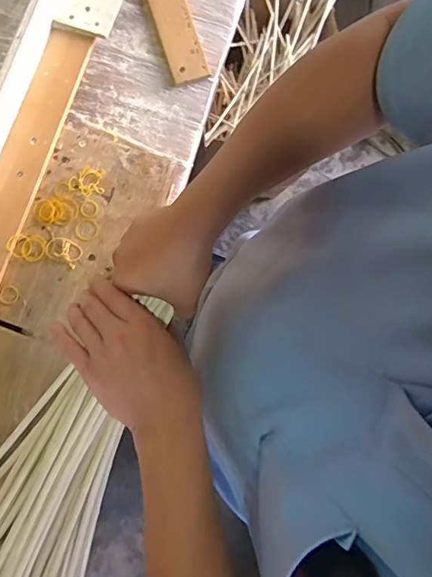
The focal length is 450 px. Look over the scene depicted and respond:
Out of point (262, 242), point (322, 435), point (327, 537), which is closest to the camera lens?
point (327, 537)

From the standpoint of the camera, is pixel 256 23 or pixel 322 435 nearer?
pixel 322 435

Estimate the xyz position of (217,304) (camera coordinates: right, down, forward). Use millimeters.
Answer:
(-2, 12, 503)

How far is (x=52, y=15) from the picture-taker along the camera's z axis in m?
0.506

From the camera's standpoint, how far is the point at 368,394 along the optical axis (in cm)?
27.8

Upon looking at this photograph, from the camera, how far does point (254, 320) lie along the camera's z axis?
1.358 feet

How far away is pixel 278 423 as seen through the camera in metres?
0.342

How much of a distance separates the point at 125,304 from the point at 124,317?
14 mm

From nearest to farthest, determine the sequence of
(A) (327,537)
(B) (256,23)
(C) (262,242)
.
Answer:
(A) (327,537), (C) (262,242), (B) (256,23)

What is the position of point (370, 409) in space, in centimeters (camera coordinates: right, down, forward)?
(7.8, 6.0, 27.3)

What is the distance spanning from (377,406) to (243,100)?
0.986 metres

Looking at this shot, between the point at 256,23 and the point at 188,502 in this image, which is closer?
the point at 188,502

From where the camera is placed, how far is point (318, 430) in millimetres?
302

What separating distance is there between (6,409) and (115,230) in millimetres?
241

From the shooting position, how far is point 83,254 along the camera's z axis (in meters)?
0.529

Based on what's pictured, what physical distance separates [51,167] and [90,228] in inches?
3.79

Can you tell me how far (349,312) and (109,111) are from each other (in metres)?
0.518

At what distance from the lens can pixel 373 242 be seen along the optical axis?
0.308 metres

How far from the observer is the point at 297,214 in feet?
1.420

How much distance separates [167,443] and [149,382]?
0.155ft

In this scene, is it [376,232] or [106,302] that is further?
[106,302]

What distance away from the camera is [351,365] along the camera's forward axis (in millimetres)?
295

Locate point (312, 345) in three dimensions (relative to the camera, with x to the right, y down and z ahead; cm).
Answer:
(6.2, 3.4, 33.4)
